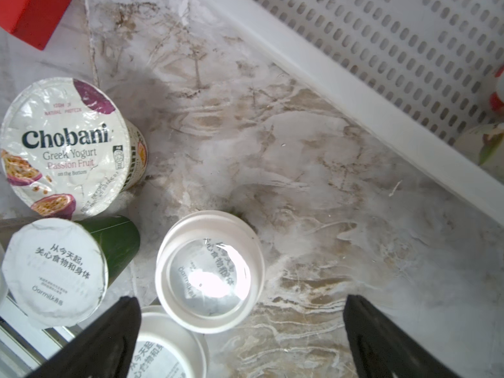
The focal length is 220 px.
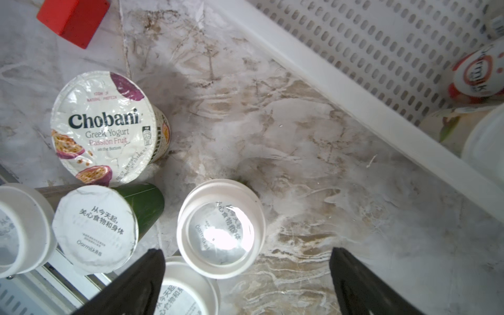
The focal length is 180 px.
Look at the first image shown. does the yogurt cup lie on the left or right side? Left
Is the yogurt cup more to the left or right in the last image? Left
